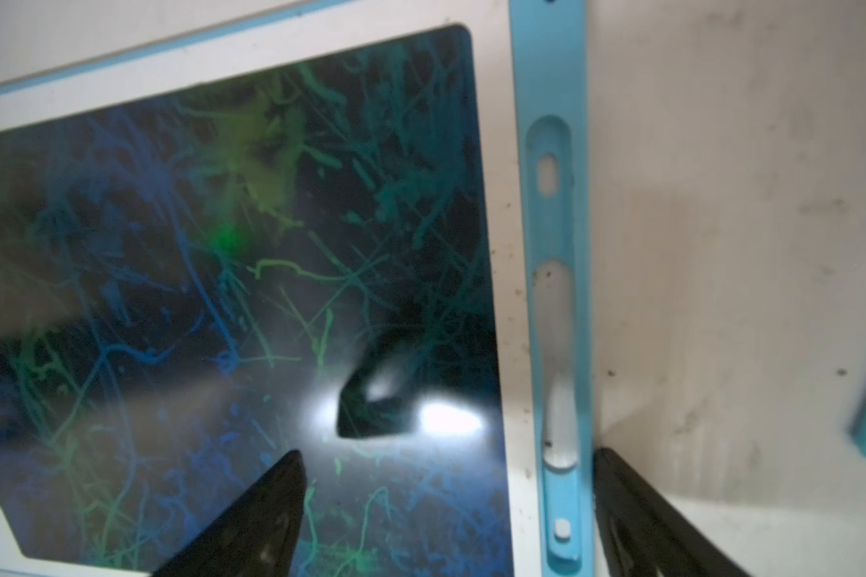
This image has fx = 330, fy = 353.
(1) Measured only along the gripper's pointing direction, how far away from the fingertips is the smooth blue plastic groove at 548,25 in inches?
Solution: 1.0 in.
(2) So is the smooth blue plastic groove at 548,25 left of the fingers, or right of them?
Solution: Right.
